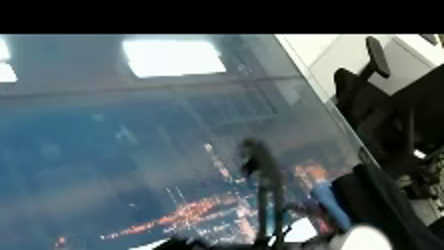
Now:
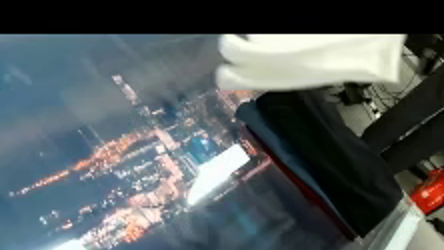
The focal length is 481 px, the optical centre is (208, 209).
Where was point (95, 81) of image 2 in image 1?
[187, 146]
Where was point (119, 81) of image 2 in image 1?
[209, 149]
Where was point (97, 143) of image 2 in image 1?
[181, 202]
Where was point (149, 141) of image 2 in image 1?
[227, 206]
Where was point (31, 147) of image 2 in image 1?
[125, 197]
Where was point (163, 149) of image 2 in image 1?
[242, 213]
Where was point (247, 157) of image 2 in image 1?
[315, 231]
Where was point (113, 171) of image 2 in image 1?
[194, 228]
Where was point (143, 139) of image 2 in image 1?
[222, 203]
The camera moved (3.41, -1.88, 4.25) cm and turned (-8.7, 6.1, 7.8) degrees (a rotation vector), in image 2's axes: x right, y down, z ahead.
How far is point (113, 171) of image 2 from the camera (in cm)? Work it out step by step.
In image 1: (194, 228)
Lens distortion: small
Without the rotation = (194, 228) rotated by (8.7, -6.1, -7.8) degrees = (140, 160)
Shift in x = 140 − 113 = 27 px
Pixels from centre = 140 − 208 = -68 px
Depth = (focal length × move right − pixels from centre × move ahead) ÷ shift = (481 × 3.41 − (-68) × 4.25) ÷ 27 = (1640.21 − (-289)) ÷ 27 = 1929.21 ÷ 27 = 71.5 cm
